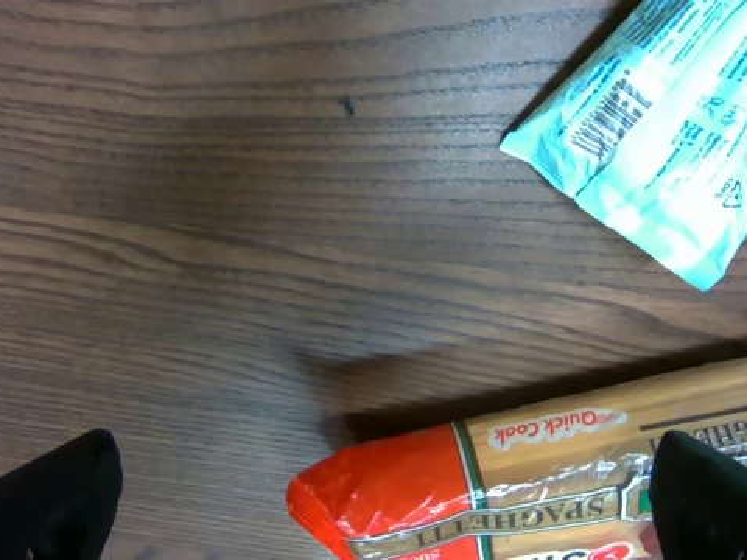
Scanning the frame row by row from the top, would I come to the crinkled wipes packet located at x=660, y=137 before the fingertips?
Yes.
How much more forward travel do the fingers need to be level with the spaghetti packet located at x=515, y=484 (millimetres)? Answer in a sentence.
Measured along the approach axis, the fingertips are short of the spaghetti packet located at x=515, y=484 by 60 millimetres.
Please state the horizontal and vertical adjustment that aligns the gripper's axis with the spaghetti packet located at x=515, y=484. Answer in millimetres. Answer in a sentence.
It's 51 millimetres to the right and 73 millimetres down in the gripper's frame.
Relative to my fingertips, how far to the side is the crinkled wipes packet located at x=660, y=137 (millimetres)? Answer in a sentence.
Relative to the jaws, the side-to-side position of the crinkled wipes packet located at x=660, y=137 is 90 millimetres to the right.
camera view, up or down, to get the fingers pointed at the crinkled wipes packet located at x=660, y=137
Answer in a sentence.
For pointing at the crinkled wipes packet located at x=660, y=137, the required shift in the wrist image is up.
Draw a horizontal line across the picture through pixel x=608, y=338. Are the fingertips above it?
No.
